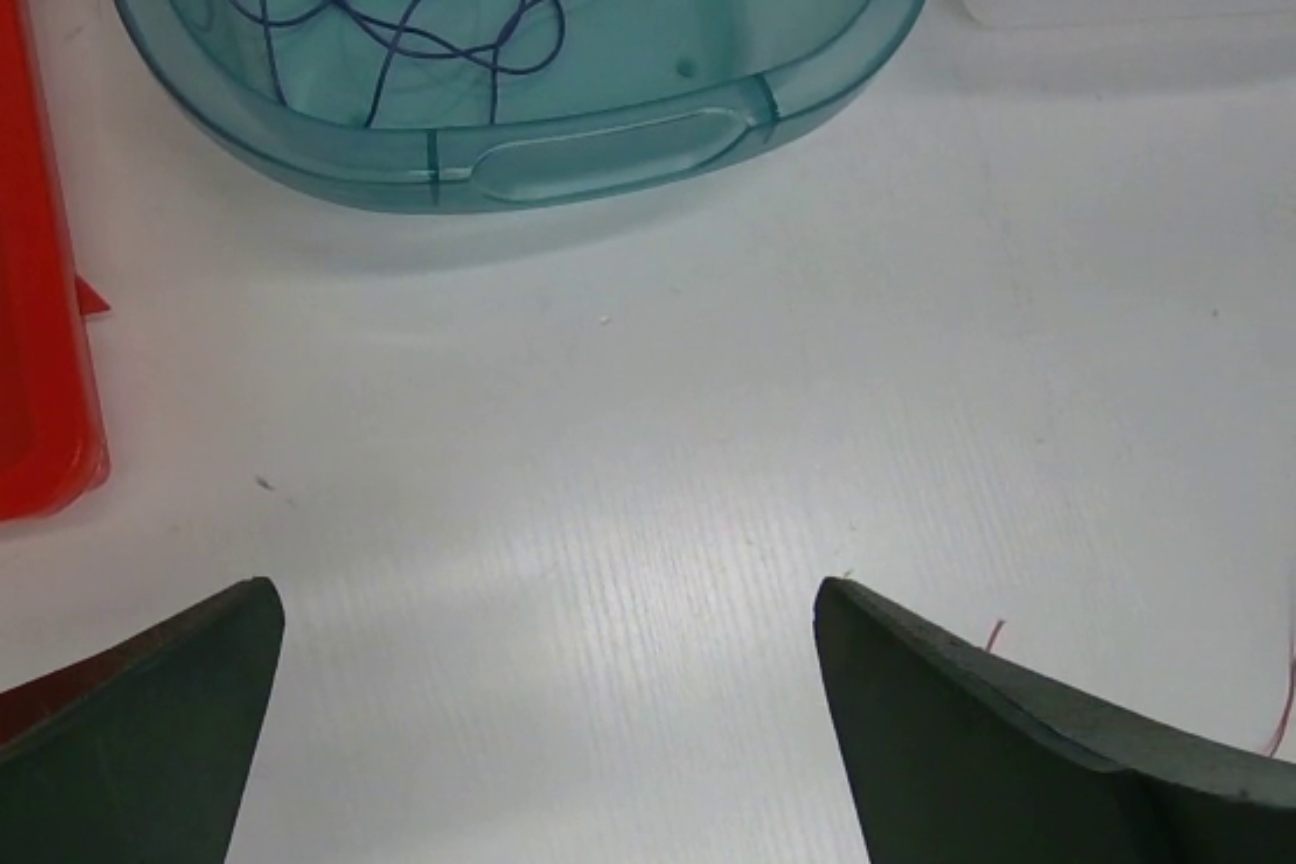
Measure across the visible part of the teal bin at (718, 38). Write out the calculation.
True size ≈ 21.1 cm
Opposite edges: (150, 66), (879, 66)
Size in the image = 879 - 150 = 729 px
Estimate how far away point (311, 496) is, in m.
0.32
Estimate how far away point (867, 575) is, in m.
0.34
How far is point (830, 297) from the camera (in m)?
0.35
